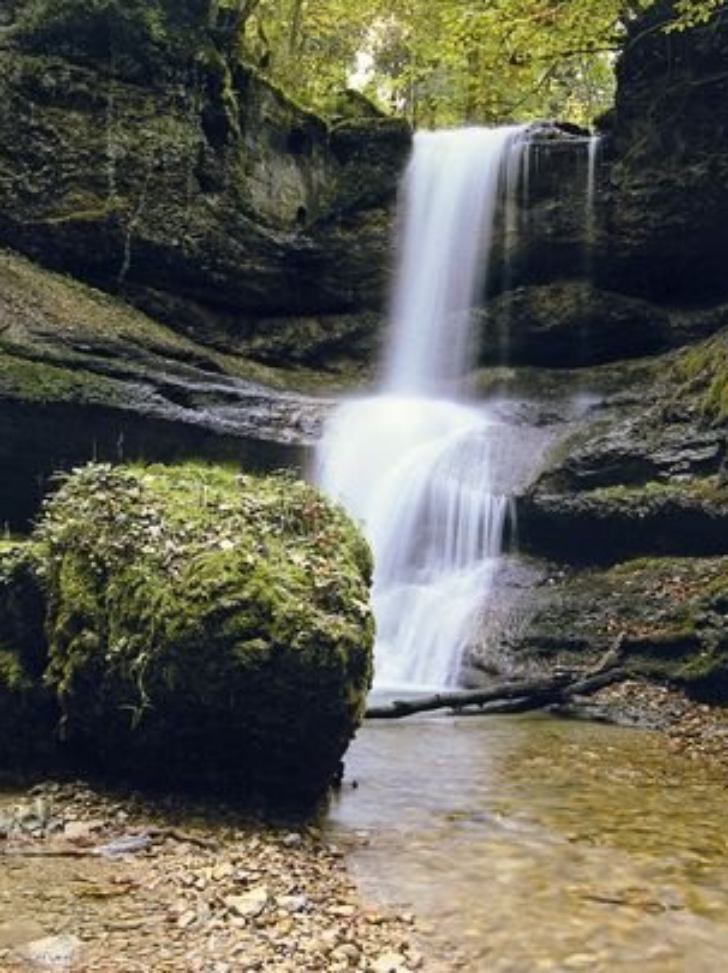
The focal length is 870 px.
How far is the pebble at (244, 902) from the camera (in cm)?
405.1
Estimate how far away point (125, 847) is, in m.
4.71
